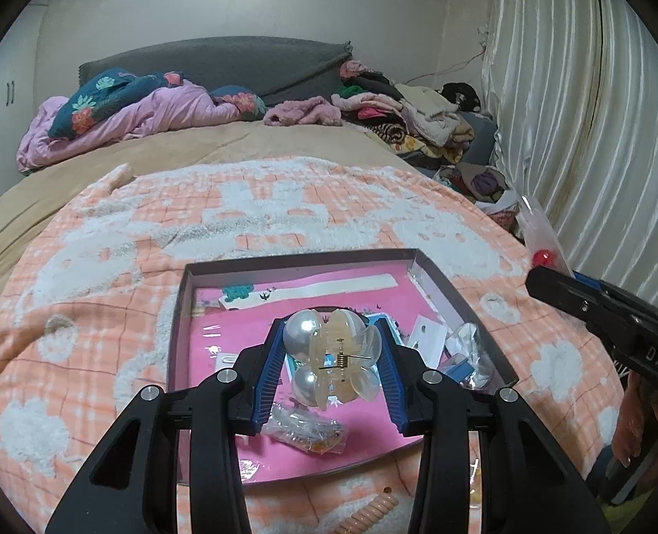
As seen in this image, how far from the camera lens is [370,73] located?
5.022ft

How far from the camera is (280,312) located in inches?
10.90

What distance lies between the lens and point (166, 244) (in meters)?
0.333

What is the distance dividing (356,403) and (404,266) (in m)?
0.211

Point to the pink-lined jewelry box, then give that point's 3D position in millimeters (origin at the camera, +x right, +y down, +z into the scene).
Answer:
(179, 316), at (-142, 48, 218)

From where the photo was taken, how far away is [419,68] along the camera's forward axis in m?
1.705

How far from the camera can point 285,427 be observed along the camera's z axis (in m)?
0.167

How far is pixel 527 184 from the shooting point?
1.300 meters

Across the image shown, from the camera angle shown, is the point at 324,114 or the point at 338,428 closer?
the point at 338,428

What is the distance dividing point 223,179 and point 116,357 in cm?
45.5

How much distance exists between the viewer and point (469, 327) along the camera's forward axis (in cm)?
24.7

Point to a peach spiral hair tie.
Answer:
[367, 515]

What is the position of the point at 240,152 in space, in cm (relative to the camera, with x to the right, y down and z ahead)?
(-28.2, -36.6, 75.2)

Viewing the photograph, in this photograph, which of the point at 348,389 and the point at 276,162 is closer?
the point at 348,389

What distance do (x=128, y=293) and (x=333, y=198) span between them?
1.389 feet

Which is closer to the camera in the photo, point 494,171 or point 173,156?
point 173,156

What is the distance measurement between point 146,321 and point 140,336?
0.021m

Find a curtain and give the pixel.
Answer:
[586,120]

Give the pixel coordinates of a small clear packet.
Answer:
(305,430)

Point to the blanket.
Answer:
[93, 333]

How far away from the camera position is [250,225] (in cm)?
40.7

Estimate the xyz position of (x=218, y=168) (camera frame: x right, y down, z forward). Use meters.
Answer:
(-0.280, -0.249, 0.596)
